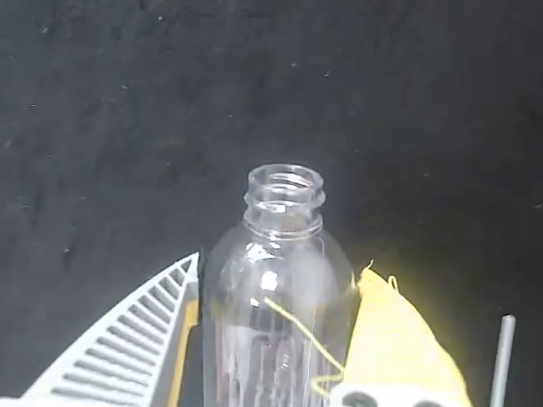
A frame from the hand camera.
How far is point (x=493, y=363) from me, looking through this camera (m)? Answer: It's about 0.198 m away.
Can you tell if point (x=541, y=383) is more than 0.4 m away from the camera? Write 1 for yes and 0 for no. Answer: 0
What's the distance between point (x=541, y=383) and the bottle at (x=283, y=207) (m)? Answer: Best guess: 0.164 m.
Can you estimate how far point (x=148, y=351) is from point (x=336, y=406) (m)? Answer: 0.042 m or so.
What's the camera depth reading for the bottle at (x=283, y=207) (m)? Answer: 0.113 m from the camera.
